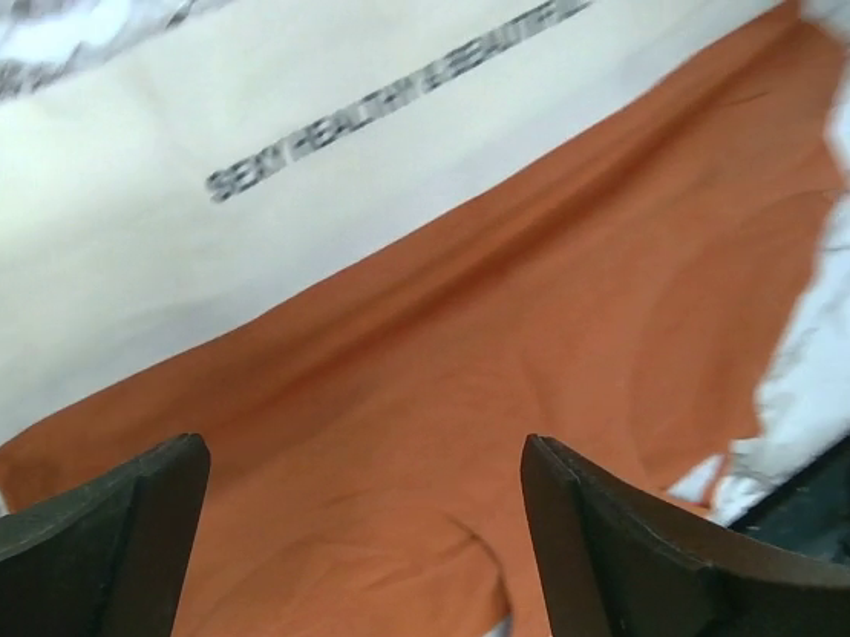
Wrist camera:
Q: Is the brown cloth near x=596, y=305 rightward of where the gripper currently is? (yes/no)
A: yes
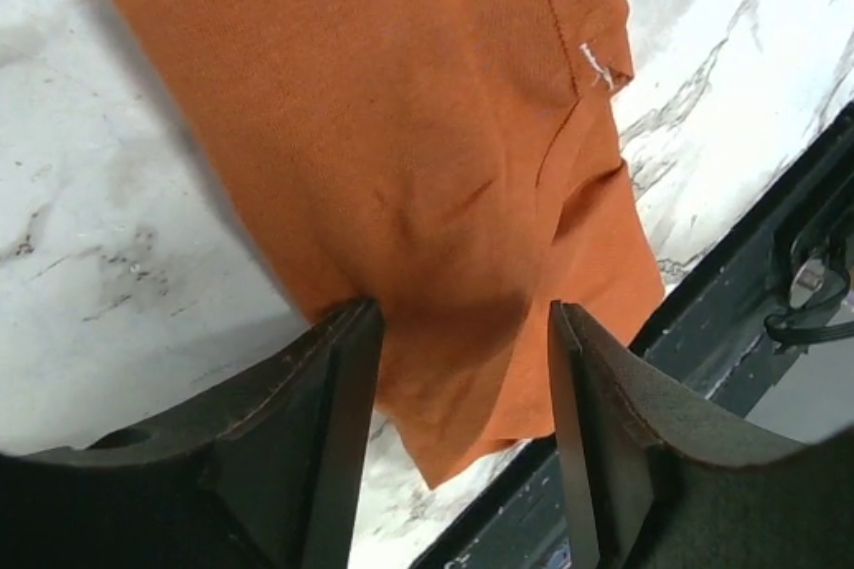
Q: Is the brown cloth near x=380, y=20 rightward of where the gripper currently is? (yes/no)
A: no
